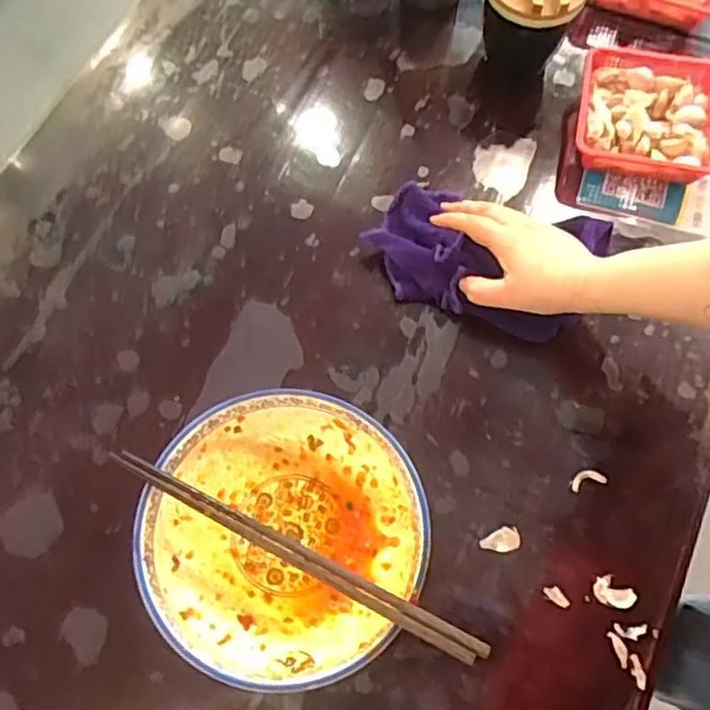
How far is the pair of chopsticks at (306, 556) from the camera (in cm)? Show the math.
Endpoints: (120, 459), (484, 659)
Real size: about 27.5 cm
Size in pixels = sqrt((484 - 120)^2 + (659 - 459)^2) = 415 px
Focal length: about 660 px
Depth = focal length * real size / size in pixels = 660 * 27.5 / 415 = 43.7 cm
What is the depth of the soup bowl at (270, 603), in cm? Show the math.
Endpoints: (281, 388), (281, 692)
Real size: about 21.9 cm
Size in pixels = 692 - 388 = 304 px
Depth = focal length * real size / size in pixels = 660 * 21.9 / 304 = 47.5 cm
